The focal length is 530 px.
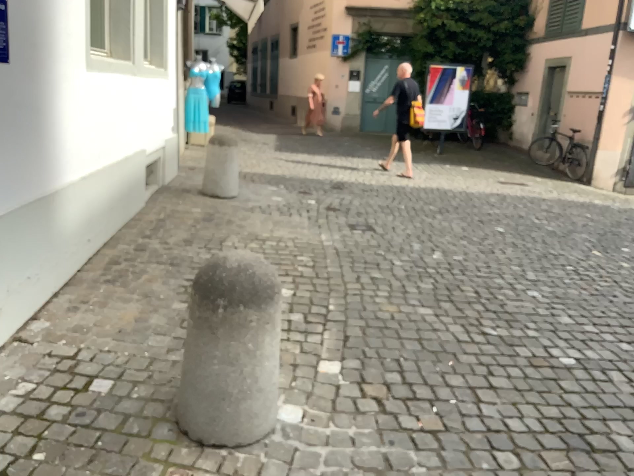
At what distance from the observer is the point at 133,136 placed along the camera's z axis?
4492 mm

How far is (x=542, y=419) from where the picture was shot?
235cm

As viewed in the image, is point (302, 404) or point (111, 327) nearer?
point (302, 404)

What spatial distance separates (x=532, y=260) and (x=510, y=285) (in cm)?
88

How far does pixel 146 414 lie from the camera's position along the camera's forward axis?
208 centimetres

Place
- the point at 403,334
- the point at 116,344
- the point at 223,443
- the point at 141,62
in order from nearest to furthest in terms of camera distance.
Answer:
the point at 223,443 → the point at 116,344 → the point at 403,334 → the point at 141,62

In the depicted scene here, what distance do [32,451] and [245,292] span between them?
0.91 m

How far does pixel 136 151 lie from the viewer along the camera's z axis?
4.62m

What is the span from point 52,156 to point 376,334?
2.02 m

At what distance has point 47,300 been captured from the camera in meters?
2.85

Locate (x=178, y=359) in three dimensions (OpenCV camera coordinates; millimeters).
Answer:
(-629, 570, 2504)

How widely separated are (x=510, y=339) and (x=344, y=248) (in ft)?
5.57

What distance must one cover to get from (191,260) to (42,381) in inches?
66.2

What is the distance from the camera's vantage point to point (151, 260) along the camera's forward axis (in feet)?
12.2

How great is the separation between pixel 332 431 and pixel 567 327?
202 centimetres

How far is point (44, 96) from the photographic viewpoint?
9.00ft

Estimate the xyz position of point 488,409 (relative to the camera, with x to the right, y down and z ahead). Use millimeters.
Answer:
(790, 766, 2387)

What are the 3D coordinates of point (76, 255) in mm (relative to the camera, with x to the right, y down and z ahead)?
(-1443, 105, 3264)

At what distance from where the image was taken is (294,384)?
243cm

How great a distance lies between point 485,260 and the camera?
15.0 feet

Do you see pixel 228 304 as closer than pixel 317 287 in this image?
Yes

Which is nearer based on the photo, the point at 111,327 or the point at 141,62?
the point at 111,327

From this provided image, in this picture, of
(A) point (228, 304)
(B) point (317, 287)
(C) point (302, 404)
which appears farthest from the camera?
(B) point (317, 287)
